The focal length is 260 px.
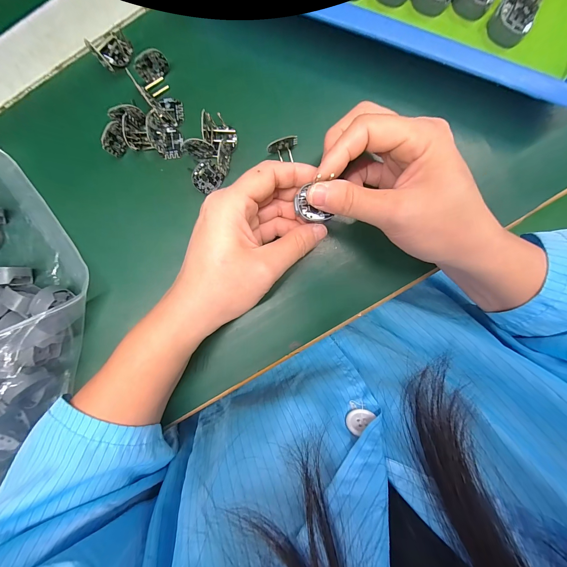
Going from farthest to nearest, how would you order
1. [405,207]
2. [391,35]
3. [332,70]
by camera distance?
[332,70] > [391,35] > [405,207]

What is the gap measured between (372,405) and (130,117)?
270 millimetres

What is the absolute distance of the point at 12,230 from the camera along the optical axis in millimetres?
221

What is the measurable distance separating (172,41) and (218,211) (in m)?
0.171

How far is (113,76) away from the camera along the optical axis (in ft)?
0.696

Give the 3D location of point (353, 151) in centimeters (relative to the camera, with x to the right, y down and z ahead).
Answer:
(4.0, -7.6, 15.0)

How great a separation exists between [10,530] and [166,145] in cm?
26.7

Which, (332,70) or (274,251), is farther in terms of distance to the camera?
(332,70)

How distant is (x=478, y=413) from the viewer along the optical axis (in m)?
0.151

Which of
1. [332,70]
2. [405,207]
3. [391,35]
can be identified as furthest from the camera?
[332,70]

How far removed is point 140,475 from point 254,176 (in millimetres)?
234

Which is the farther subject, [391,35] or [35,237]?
[35,237]

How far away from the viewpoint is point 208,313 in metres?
0.154

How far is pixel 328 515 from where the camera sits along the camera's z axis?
12.7cm

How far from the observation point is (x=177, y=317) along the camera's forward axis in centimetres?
15.6

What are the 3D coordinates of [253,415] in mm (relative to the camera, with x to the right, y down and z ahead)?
(-21, 93, 184)

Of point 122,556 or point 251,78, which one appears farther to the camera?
point 251,78

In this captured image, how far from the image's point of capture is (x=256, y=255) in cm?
15.4

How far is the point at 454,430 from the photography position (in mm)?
148

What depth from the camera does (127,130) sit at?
197 mm

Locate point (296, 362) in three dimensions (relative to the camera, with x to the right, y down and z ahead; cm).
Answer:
(1.2, 7.3, 24.1)

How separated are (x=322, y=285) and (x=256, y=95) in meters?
0.168
